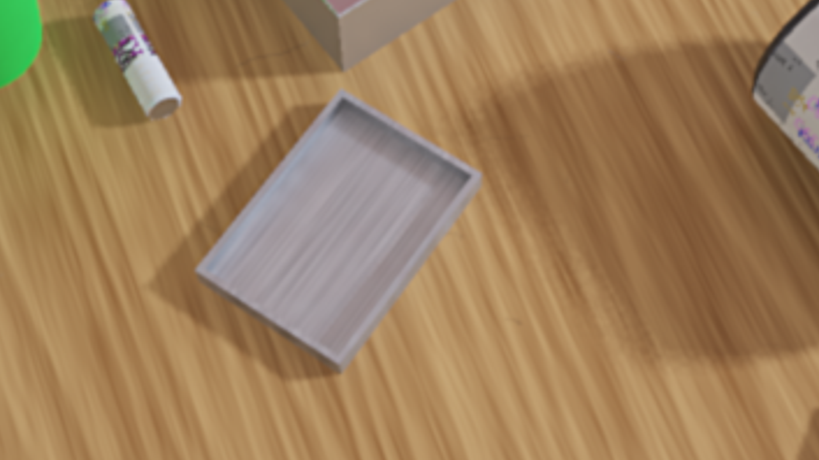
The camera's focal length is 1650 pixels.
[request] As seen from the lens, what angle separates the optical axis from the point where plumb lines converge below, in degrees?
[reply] 25
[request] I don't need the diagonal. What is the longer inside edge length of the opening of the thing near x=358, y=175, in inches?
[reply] 3
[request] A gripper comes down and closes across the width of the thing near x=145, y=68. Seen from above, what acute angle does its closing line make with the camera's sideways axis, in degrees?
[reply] 28
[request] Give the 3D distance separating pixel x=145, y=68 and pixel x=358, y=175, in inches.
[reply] 4
